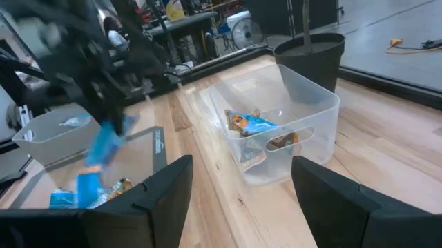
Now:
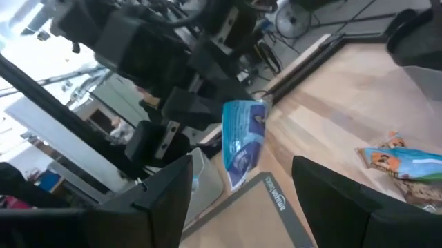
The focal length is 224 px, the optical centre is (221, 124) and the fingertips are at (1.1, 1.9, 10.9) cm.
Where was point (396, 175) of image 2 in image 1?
[242, 131]
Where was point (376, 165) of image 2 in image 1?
[233, 124]
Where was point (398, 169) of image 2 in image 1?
[244, 127]
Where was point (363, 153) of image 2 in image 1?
[229, 115]
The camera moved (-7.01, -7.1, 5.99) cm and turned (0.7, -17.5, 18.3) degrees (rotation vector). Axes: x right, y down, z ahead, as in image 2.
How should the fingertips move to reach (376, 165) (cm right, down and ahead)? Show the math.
In image 1: (233, 124)
Lens distortion: small
Without the rotation = (233, 124) rotated by (-0.7, 17.5, -18.3) degrees = (304, 111)
Parallax in x = 304 - 376 = -72 px
Pixels from centre = 304 - 221 = 83 px
Depth = (focal length * move right - pixels from centre * move ahead) / parallax = (224 * (-7.01) - 83 * 5.99) / (-72) = (-1570.24 - 497.17) / (-72) = -2067.41 / (-72) = 28.7 cm
Right of the camera ≈ 20.0 cm
Down from the camera ≈ 5.3 cm
From the fingertips = (right, down, depth) - fingertips = (20.0, 5.3, 28.7) - (1.1, 1.9, 10.9) = (18.9, 3.4, 17.8) cm
Between the fingers? no
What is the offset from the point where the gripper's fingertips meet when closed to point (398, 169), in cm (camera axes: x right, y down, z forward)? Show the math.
In image 1: (244, 127)
Lens distortion: small
Without the rotation = (244, 127) rotated by (-0.7, 17.5, -18.3) degrees = (317, 111)
Parallax in x = 317 - 398 = -81 px
Pixels from centre = 317 - 221 = 96 px
Depth = (focal length * move right - pixels from centre * move ahead) / parallax = (224 * (-7.01) - 96 * 5.99) / (-81) = (-1570.24 - 575.04) / (-81) = -2145.28 / (-81) = 26.5 cm
Right of the camera ≈ 21.2 cm
Down from the camera ≈ 5.3 cm
From the fingertips = (right, down, depth) - fingertips = (21.2, 5.3, 26.5) - (1.1, 1.9, 10.9) = (20.1, 3.4, 15.6) cm
Between the fingers? no
